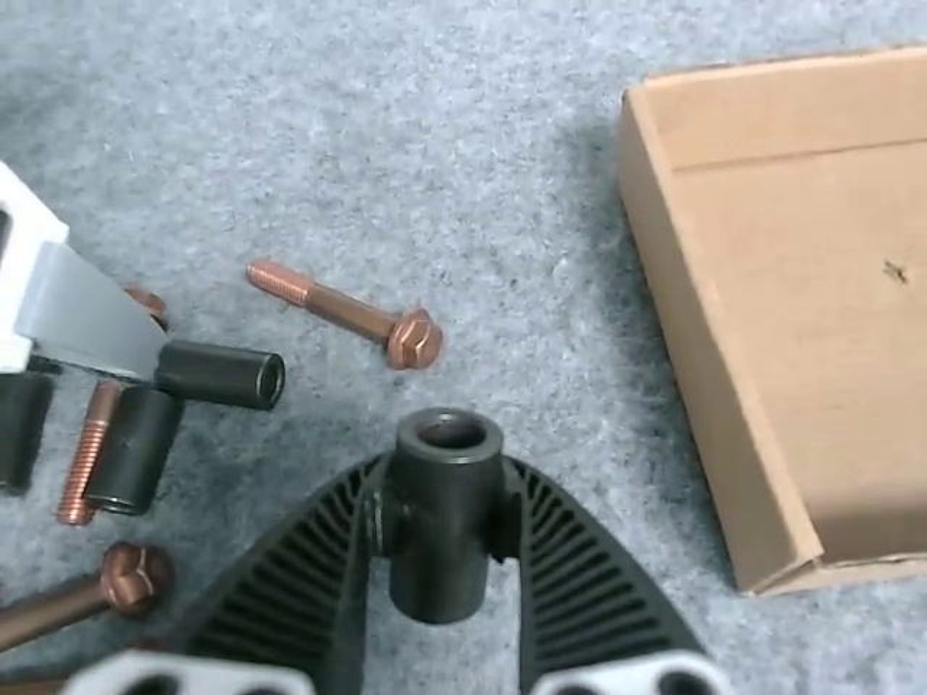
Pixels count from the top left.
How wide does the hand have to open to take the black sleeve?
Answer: 2.5 centimeters
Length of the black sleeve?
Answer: 4.1 centimeters
